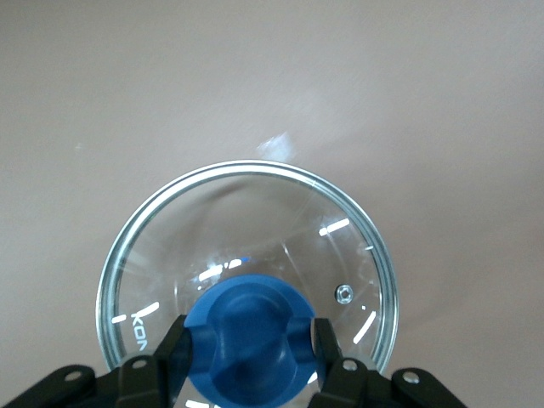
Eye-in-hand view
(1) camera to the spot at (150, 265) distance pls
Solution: The depth is 26.2 cm.
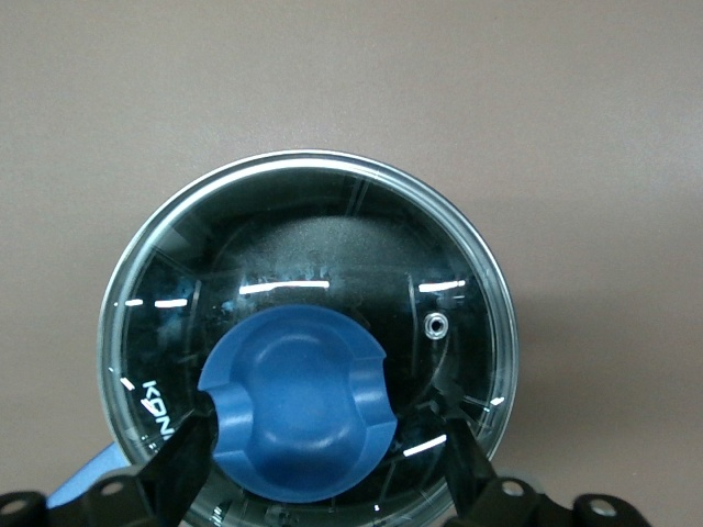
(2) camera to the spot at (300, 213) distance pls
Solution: The depth is 20.5 cm.
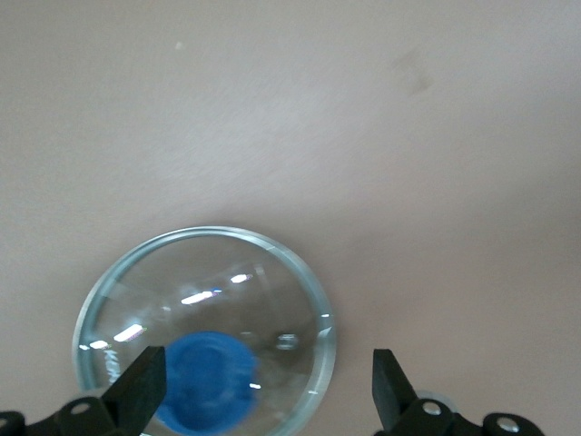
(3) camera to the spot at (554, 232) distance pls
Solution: The depth is 27.7 cm.
